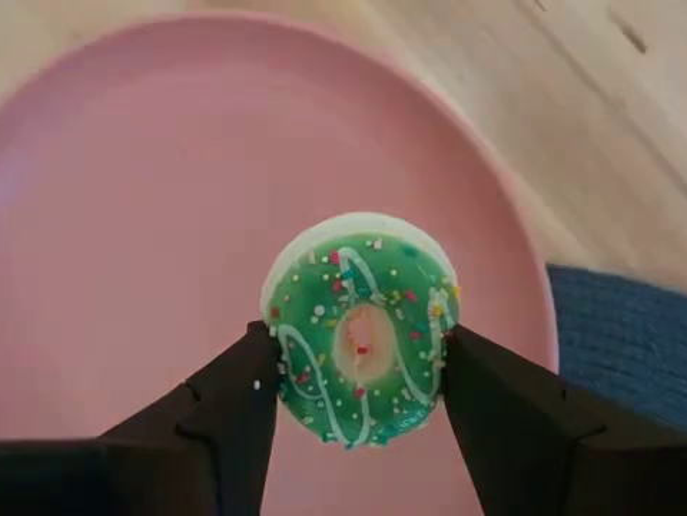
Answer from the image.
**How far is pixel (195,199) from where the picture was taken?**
Somewhere near 15.3 centimetres.

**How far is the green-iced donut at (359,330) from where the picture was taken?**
Somewhere near 9.7 centimetres.

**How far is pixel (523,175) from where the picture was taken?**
Somewhere near 15.5 centimetres.

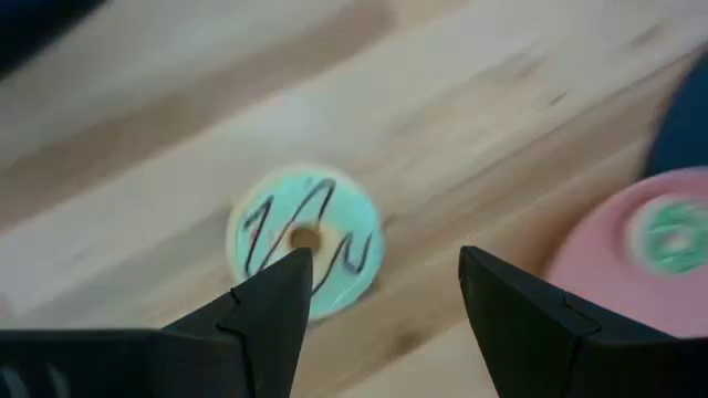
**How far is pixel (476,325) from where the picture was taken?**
Somewhere near 9.5 centimetres.

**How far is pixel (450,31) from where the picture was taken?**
Somewhere near 21.9 centimetres.

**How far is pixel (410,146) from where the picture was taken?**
Somewhere near 21.8 centimetres.

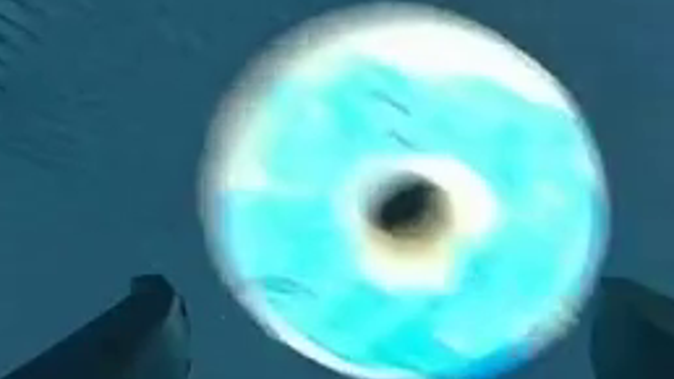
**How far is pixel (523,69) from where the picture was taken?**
Somewhere near 17.5 centimetres.

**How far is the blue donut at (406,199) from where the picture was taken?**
Somewhere near 18.4 centimetres.

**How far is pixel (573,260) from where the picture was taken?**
Somewhere near 18.4 centimetres.

